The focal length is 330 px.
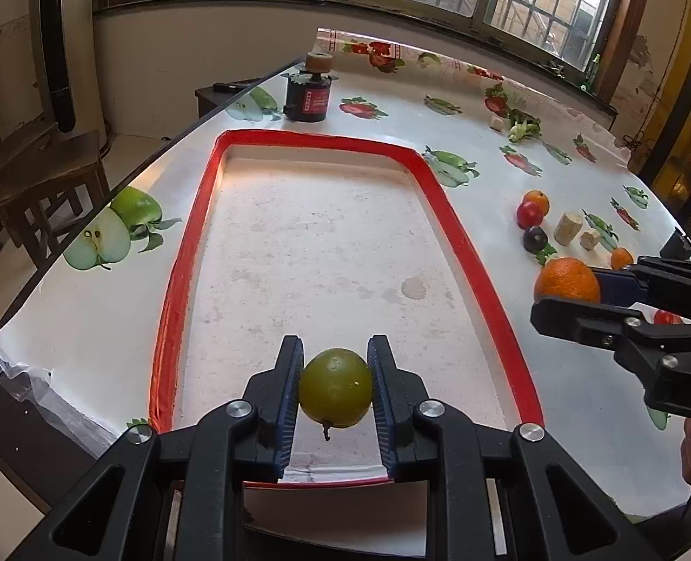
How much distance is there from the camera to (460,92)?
1.986 feet

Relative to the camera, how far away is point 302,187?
293 millimetres

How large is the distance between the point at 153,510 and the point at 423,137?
1.589 feet

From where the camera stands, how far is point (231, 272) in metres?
0.216

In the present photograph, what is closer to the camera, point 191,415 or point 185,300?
point 191,415

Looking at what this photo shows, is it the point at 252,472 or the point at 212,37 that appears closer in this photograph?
the point at 252,472

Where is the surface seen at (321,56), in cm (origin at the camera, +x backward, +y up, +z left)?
(-34.3, 27.5, 2.7)

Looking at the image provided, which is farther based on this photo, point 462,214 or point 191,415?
point 462,214

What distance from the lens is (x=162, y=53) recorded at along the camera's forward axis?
122.2cm

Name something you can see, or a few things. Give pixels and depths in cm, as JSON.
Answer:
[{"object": "red-rimmed tray", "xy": [480, 273], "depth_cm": 23.3}, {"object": "green fruit", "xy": [336, 387], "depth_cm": 10.2}]

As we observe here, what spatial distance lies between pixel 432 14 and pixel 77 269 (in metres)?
1.553

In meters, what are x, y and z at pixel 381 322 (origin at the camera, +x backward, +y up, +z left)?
(-0.216, -0.028, -0.023)

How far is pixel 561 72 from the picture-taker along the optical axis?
1.037 meters

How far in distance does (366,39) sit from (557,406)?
0.631 m

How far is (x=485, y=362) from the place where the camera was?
0.213 meters

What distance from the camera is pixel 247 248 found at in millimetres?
233

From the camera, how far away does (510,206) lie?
0.357 m

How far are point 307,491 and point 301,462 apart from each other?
16 millimetres
